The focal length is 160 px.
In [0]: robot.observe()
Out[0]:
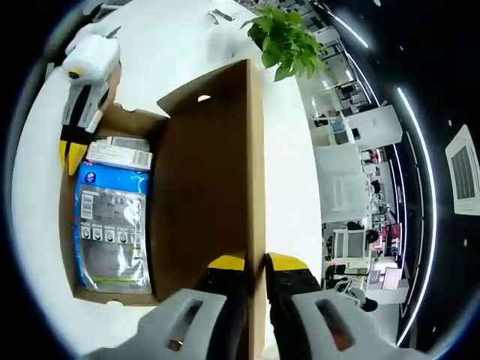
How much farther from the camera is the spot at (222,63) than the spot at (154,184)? ~24.5 centimeters
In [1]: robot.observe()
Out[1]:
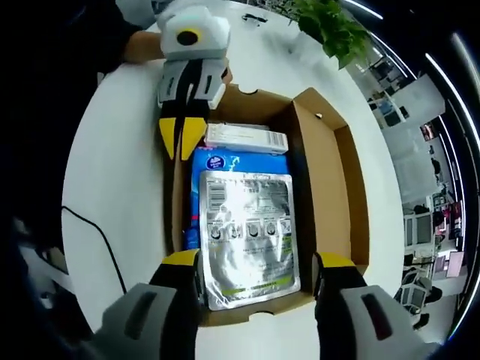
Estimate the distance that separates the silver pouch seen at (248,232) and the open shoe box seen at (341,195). ~18.8 centimeters
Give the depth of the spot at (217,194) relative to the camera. ~17.2 centimeters
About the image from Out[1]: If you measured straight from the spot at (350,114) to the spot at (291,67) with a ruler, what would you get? ~28.8 centimeters
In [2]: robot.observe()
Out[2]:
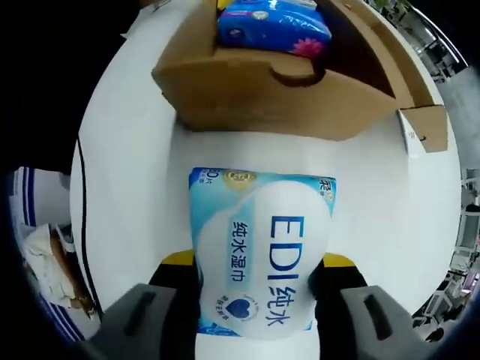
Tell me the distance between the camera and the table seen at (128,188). ~14.4 centimeters
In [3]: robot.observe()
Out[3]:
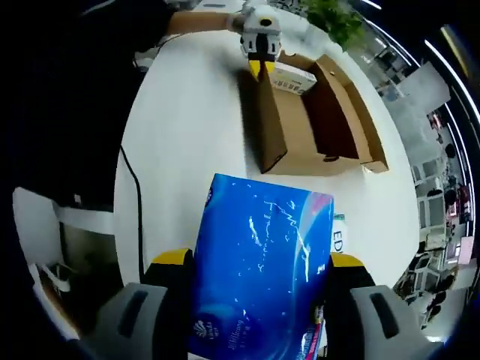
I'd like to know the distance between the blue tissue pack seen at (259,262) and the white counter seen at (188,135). ~24.5 centimeters
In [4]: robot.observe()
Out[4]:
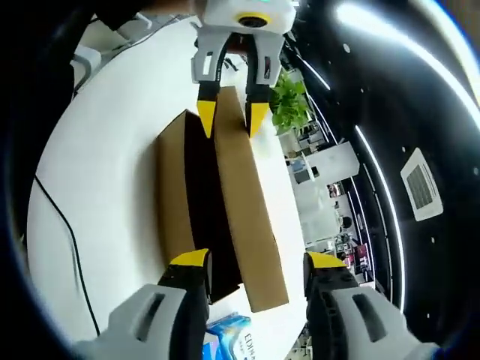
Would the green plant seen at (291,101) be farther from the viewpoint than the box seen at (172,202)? yes
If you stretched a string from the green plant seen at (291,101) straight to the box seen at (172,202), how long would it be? ~68.6 centimeters
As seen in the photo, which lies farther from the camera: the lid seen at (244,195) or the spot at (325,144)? the spot at (325,144)
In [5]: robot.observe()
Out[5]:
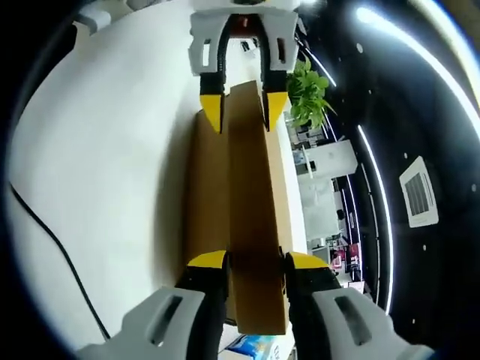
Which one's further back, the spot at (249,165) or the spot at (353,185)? the spot at (353,185)
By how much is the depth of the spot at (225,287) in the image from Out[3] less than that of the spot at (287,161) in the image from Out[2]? 6.8 centimeters
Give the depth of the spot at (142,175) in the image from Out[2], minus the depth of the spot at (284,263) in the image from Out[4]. -43.4 centimeters
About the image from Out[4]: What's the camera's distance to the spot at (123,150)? ~19.6 centimeters
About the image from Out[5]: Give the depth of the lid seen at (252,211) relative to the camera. ~11.7 centimeters
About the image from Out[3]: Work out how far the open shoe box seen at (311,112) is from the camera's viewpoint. ~33.4 centimeters
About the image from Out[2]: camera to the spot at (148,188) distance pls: ~14.4 centimeters
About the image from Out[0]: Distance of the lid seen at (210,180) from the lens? ~15.6 centimeters
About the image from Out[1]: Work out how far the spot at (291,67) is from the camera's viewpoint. ~42.9 centimeters
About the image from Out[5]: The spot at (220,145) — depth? ~18.9 centimeters
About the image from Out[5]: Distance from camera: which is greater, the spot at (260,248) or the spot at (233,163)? the spot at (233,163)
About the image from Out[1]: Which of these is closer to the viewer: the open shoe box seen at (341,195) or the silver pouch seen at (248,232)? the silver pouch
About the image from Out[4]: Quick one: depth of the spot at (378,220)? ~338.4 centimeters
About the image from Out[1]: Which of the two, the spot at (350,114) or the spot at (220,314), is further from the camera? the spot at (350,114)
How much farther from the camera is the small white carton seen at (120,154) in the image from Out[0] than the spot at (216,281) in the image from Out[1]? 3.3 centimeters
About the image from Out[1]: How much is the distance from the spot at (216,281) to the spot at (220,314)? ~4.1 centimeters
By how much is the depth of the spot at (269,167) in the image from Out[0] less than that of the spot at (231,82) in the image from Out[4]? 24.6 centimeters
